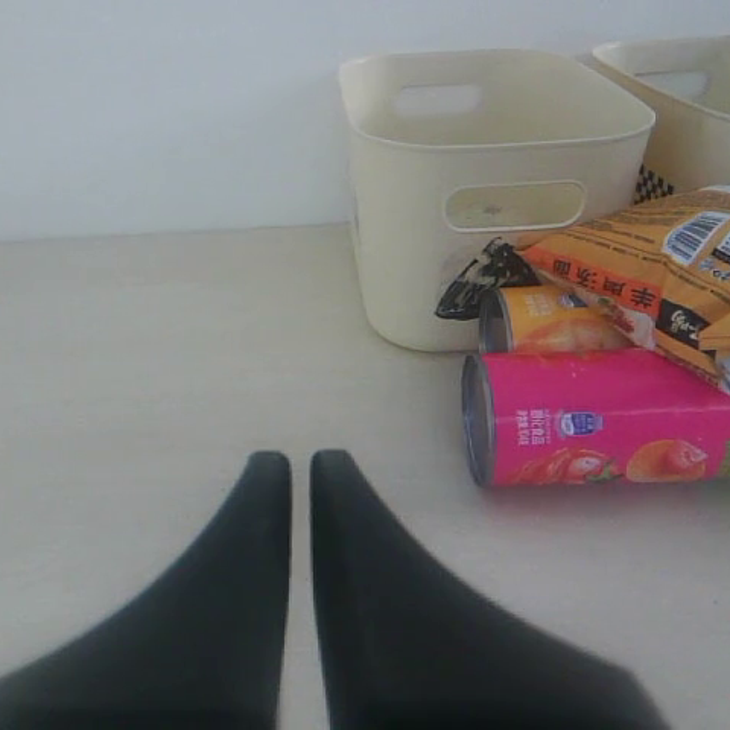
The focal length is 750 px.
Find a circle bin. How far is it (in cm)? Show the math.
Pixel: (482, 148)
Edges: (355, 208), (633, 184)
Span in the image = √((633 - 355)² + (208 - 184)²) = 279 px
Physical span ≈ 15.9 cm
Distance from the camera = focal length × physical span / span in the image = 750 × 15.9 / 279 = 42.7 cm
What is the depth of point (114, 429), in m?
0.436
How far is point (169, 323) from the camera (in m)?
0.543
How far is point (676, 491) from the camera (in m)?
0.379
